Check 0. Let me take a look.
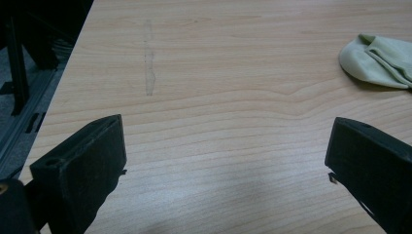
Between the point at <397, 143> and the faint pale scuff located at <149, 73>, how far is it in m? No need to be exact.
0.19m
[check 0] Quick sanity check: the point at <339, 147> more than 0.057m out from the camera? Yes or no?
Yes
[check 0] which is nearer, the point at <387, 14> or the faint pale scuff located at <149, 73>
The faint pale scuff located at <149, 73>
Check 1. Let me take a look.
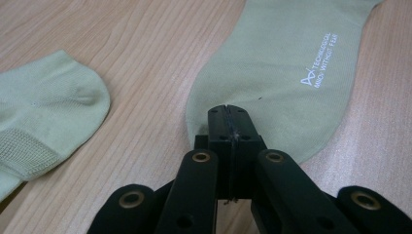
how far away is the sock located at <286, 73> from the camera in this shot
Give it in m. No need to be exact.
0.11m
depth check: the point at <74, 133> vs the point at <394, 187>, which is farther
The point at <74, 133>
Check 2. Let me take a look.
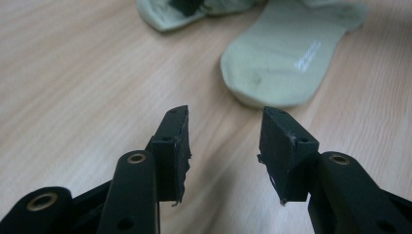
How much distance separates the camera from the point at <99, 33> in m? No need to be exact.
0.18m
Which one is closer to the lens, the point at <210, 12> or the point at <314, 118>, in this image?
The point at <314, 118>
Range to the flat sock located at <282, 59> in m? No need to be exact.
0.18m
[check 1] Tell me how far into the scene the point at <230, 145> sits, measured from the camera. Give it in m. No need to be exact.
0.08m
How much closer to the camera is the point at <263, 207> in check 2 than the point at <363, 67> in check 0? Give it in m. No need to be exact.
0.07m
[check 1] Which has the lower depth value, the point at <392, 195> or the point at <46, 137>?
The point at <392, 195>
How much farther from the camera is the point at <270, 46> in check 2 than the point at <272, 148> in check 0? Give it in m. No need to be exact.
0.04m
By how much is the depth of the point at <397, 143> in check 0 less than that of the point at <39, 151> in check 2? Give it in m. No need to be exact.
0.06m
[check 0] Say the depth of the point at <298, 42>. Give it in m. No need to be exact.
0.25m
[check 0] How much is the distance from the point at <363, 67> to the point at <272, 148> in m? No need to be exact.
0.13m
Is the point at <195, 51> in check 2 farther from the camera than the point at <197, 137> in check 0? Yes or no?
Yes
